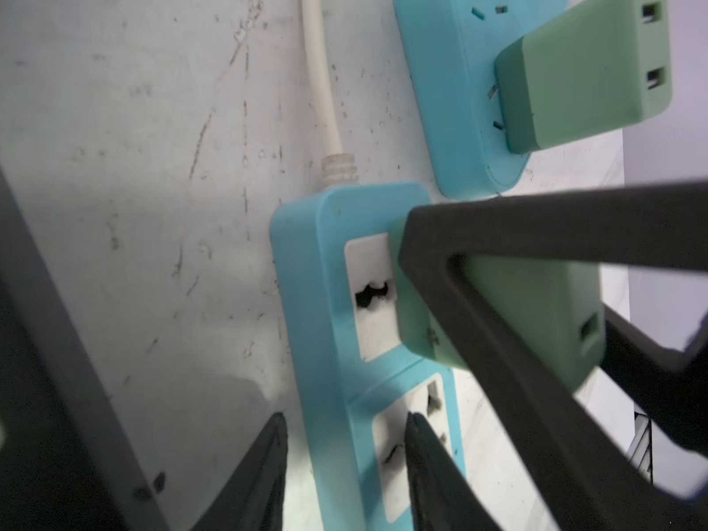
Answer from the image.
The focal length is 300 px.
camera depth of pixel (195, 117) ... 8.8 cm
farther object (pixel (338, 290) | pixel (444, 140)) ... pixel (444, 140)
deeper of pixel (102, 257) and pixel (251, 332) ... pixel (251, 332)
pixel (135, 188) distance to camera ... 8.0 cm
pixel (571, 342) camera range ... 6.1 cm
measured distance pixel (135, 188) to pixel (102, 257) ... 1.9 cm
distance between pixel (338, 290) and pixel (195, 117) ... 6.4 cm
